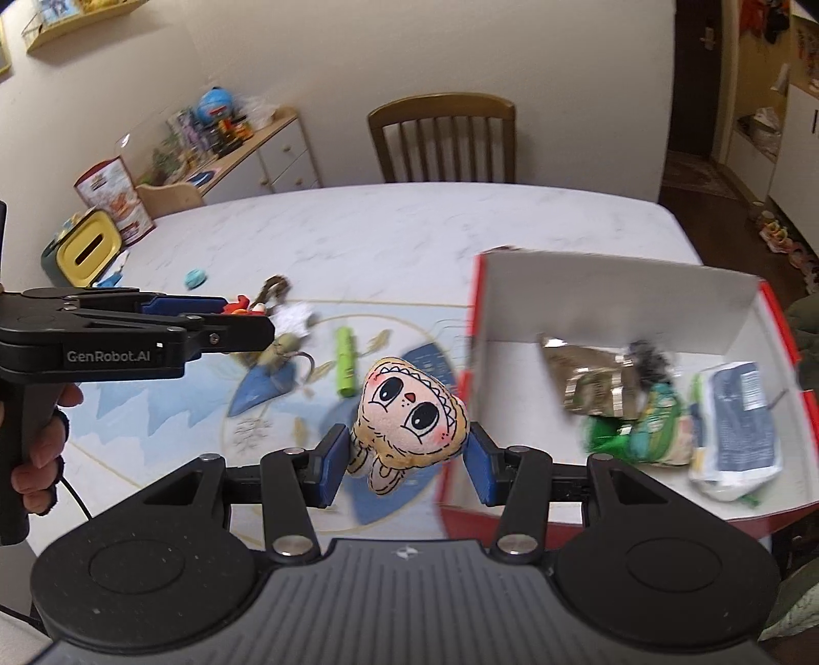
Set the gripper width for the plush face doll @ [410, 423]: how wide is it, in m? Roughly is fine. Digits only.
0.04

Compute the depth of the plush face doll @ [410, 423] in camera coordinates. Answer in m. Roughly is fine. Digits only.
0.13

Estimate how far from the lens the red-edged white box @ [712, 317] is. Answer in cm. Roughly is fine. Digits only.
28

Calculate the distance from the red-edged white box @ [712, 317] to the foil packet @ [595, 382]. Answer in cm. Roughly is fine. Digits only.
15

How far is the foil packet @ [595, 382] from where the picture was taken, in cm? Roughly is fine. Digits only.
28

